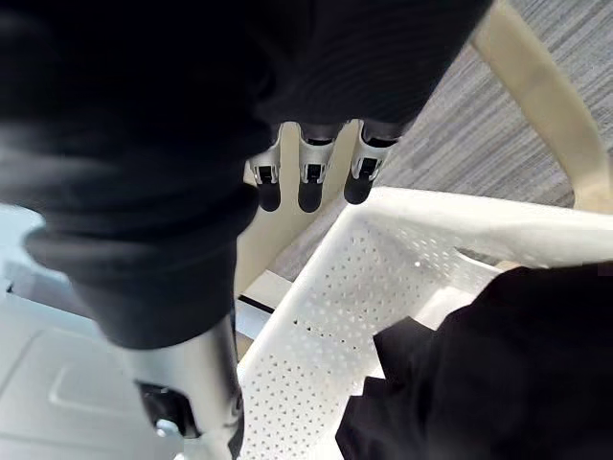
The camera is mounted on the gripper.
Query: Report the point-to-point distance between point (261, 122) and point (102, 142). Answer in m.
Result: Approximately 0.028 metres
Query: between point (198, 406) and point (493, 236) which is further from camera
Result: Point (493, 236)
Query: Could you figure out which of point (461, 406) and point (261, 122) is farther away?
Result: Point (461, 406)
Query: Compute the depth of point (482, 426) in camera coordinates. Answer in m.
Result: Approximately 0.157 metres
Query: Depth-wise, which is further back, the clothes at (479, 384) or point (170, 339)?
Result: The clothes at (479, 384)
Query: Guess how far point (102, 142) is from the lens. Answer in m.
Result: Approximately 0.041 metres
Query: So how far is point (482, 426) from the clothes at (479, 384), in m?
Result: Approximately 0.022 metres
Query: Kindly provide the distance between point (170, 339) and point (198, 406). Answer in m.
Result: Approximately 0.021 metres
